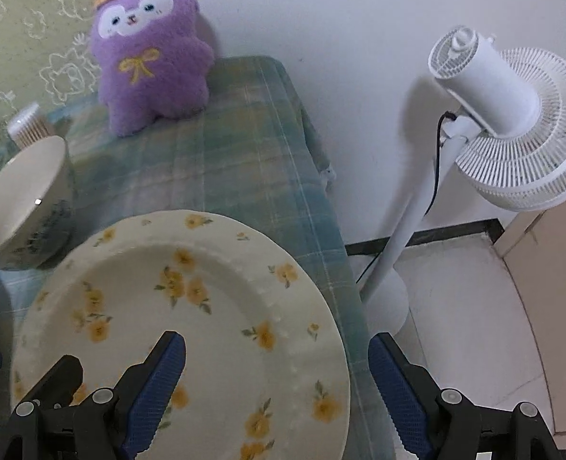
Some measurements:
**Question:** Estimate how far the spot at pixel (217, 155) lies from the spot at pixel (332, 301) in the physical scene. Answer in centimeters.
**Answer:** 15.7

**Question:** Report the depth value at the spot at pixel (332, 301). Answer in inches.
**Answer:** 6.5

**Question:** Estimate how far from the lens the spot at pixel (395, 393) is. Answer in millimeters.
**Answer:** 81

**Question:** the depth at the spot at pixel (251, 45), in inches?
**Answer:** 14.5

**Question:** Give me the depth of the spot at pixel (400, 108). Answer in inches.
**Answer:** 19.7

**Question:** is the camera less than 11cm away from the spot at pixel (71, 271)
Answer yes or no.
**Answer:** no

